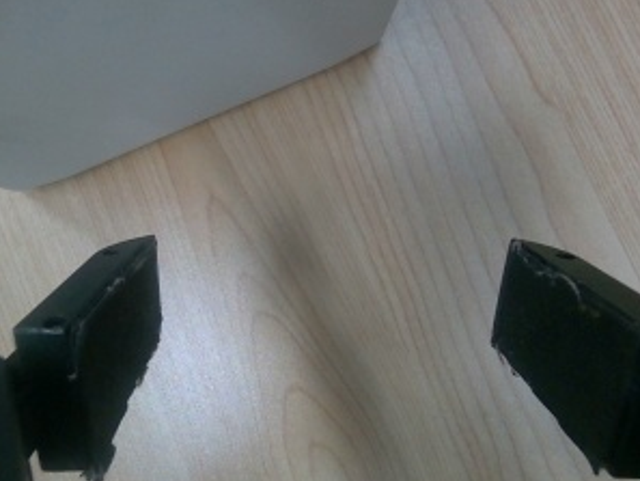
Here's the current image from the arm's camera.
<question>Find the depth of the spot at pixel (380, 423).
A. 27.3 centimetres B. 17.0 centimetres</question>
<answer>B</answer>
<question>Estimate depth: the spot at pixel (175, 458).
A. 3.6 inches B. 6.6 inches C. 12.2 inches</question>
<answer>B</answer>
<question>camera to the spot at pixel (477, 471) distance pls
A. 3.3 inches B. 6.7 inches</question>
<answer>B</answer>
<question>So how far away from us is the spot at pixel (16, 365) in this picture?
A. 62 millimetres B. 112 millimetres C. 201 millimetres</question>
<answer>A</answer>
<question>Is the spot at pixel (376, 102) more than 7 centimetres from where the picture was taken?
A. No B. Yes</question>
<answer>B</answer>
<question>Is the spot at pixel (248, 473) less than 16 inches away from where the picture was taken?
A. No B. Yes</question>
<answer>B</answer>
